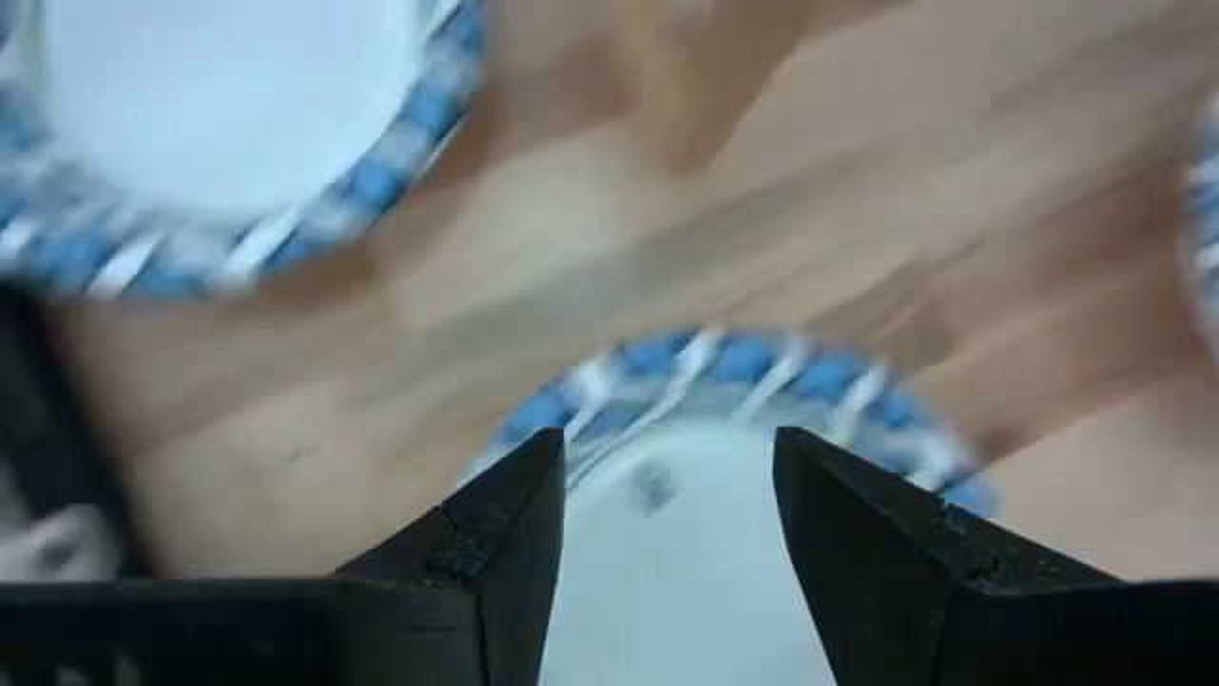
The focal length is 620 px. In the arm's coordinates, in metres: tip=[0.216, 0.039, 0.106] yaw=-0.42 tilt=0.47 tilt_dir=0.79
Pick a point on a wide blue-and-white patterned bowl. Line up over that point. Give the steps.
Wide blue-and-white patterned bowl: pixel (99, 244)
Where the gripper would land: (589, 432)
Offset right in the picture ≈ -0.144 m
Offset up in the picture ≈ 0.054 m
Picture right, in the arm's axes = (cos(yaw), sin(yaw)) = (cos(-0.42), sin(-0.42)) = (0.913, -0.408)
Picture up, in the arm's axes = (-sin(yaw), cos(yaw)) = (0.408, 0.913)
Move = offset right · picture right + offset up · picture up = -0.144 · (0.913, -0.408) + 0.054 · (0.408, 0.913) = (-0.109, 0.108) m
Target = tip + move = (0.216, 0.039) + (-0.109, 0.108) = (0.107, 0.147) m
Distance to move = √((-0.109)² + 0.108²) = 0.153 m
Lined up before moving (within 0.02 m)? 0.153 ≥ 0.02, so no
